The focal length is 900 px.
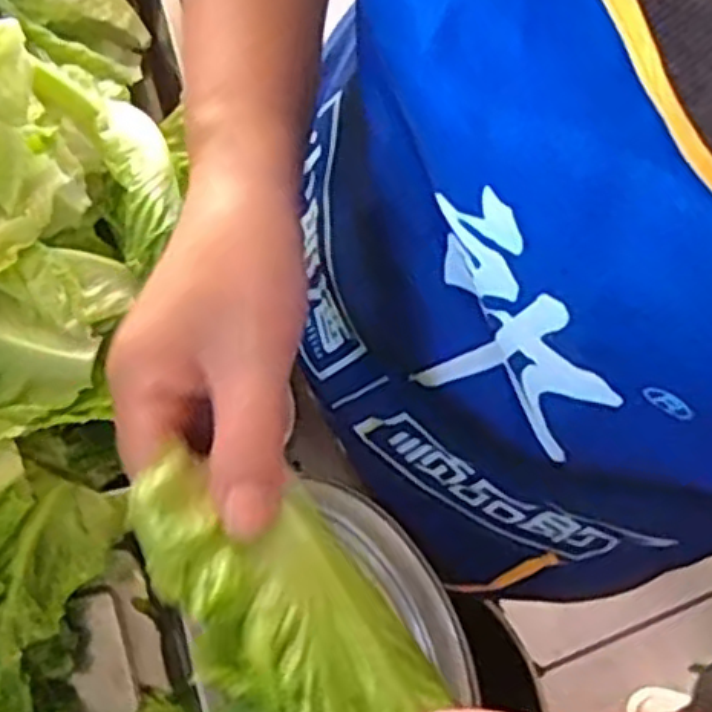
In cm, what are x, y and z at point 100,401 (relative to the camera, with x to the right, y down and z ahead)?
(-13.5, 2.4, 45.9)

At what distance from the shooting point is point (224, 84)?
0.32m

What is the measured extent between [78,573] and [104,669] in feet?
0.23

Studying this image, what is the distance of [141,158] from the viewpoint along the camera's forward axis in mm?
488

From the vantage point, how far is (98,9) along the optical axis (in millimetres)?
581

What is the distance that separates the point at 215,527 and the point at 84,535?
208 millimetres

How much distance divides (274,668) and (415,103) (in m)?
0.17

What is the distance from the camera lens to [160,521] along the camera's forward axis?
0.28 metres

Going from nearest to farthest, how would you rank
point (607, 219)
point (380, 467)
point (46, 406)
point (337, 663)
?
point (607, 219)
point (337, 663)
point (46, 406)
point (380, 467)

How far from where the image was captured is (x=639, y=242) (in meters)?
0.21

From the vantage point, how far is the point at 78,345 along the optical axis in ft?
1.50

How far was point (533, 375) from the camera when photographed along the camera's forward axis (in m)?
0.28

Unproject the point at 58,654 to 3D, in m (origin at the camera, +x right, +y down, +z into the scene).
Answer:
(-0.157, 0.156, 0.462)

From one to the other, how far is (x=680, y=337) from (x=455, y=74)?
87 millimetres

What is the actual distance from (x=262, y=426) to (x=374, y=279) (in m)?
0.11

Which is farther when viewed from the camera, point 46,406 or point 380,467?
point 380,467

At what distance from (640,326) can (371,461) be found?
0.28 meters

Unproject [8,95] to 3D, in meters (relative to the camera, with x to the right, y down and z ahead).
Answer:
(-0.188, -0.140, 0.458)

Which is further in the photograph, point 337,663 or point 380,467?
point 380,467

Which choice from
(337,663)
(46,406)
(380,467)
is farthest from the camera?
(380,467)

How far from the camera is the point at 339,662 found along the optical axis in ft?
0.92

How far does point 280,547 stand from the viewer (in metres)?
0.29
